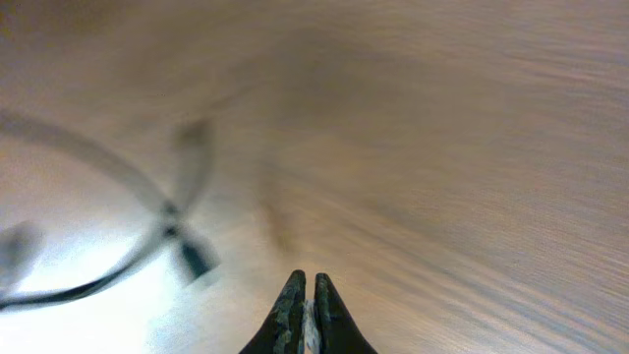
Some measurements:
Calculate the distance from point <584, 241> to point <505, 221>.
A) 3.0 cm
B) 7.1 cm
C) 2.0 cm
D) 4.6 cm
D)

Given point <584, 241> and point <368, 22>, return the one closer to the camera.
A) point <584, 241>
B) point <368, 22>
A)

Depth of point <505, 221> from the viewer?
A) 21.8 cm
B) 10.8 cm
A)

